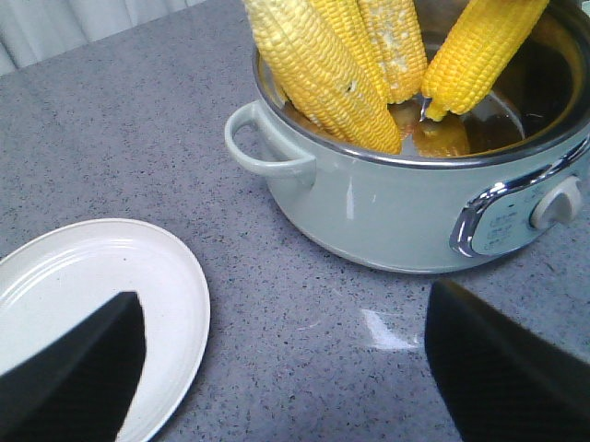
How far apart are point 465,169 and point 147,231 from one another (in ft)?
0.831

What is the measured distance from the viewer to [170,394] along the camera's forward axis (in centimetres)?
30.2

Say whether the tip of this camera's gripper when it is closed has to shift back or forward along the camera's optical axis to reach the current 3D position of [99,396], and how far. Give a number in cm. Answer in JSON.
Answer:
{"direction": "back", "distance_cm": 2.9}

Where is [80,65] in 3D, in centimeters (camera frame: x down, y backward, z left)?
(-17.5, -59.3, 26.1)

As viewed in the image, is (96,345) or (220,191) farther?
(220,191)

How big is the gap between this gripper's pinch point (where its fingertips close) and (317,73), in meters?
0.189

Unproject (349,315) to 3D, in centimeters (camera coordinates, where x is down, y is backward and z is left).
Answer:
(8.6, -34.5, -5.0)

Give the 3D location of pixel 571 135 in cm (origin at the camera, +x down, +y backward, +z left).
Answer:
(-3.7, -26.0, -16.2)

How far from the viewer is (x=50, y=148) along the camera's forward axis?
49.6cm

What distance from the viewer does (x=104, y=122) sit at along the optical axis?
51.6cm

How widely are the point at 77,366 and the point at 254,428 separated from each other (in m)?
0.250

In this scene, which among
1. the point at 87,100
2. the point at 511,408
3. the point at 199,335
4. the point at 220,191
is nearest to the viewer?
the point at 511,408

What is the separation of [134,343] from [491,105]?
1.260 ft

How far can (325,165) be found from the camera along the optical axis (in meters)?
0.280

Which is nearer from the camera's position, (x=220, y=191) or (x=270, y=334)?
(x=270, y=334)

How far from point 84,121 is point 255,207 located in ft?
0.802

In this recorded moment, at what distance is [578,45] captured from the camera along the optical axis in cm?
31.4

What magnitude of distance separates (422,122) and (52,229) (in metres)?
0.349

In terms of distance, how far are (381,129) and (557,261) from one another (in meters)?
0.177

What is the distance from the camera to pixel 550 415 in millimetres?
69

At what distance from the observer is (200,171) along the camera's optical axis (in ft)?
1.490

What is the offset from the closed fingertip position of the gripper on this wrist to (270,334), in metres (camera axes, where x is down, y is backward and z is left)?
(0.069, -0.220, 0.010)

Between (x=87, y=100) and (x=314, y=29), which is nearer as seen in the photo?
(x=314, y=29)

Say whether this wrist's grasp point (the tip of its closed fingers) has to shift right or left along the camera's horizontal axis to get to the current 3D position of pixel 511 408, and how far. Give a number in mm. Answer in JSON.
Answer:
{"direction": "right", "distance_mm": 40}

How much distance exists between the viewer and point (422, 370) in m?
0.315

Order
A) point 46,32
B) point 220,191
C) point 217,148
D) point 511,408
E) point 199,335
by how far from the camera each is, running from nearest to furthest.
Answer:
point 511,408 < point 199,335 < point 220,191 < point 217,148 < point 46,32

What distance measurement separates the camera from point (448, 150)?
0.384m
